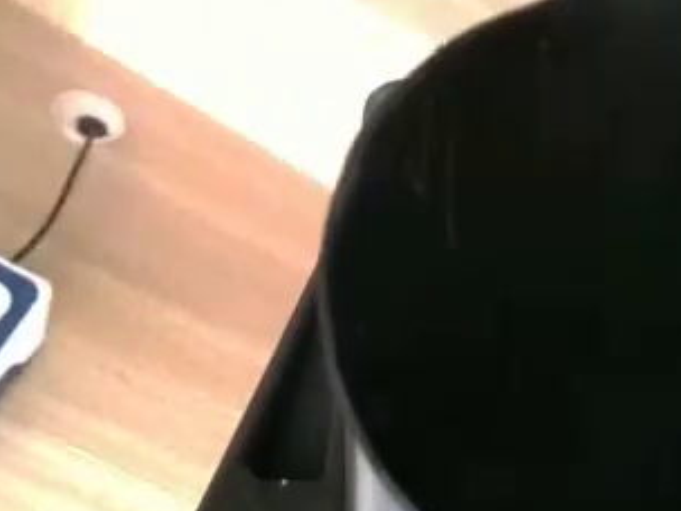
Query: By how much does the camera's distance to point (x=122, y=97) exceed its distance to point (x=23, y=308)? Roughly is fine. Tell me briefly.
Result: Roughly 18 cm farther from the camera.
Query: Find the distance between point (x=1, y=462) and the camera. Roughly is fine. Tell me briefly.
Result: Maybe 46 cm.
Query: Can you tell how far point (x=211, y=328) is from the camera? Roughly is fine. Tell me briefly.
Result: 57 cm from the camera.
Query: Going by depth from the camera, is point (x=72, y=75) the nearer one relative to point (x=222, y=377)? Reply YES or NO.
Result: NO
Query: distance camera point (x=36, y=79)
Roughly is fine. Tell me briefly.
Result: 63 cm or so.
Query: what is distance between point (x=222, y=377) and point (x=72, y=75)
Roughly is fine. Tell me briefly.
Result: The distance is about 30 cm.
